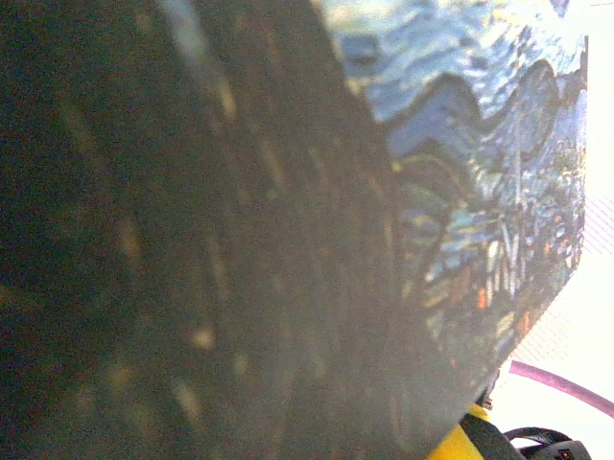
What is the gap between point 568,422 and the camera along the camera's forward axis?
1.602ft

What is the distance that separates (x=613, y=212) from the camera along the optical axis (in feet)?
1.786

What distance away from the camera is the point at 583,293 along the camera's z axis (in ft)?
1.801

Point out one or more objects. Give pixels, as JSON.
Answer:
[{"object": "tin", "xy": [480, 191]}]

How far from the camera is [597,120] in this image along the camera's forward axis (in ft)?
1.829

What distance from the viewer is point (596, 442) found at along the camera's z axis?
47.8cm
